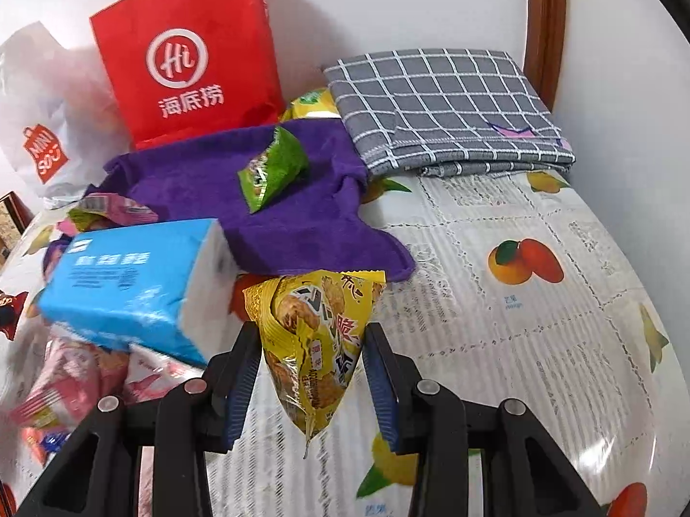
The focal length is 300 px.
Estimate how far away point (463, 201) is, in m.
0.271
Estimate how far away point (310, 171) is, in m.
0.326
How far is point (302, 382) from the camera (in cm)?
9.5
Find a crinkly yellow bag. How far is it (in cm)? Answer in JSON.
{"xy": [312, 319], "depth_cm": 9.6}
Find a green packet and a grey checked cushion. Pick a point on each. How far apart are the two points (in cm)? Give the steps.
Green packet: pixel (274, 168), depth: about 27.9 cm
Grey checked cushion: pixel (439, 111), depth: about 33.6 cm
Offset in the image plane: about 22.9 cm
Depth offset = 33.6 - 27.9 = 5.7 cm
Total distance = sqrt(offset in the image plane^2 + depth offset^2) = sqrt(22.9^2 + 5.7^2) = 23.6 cm
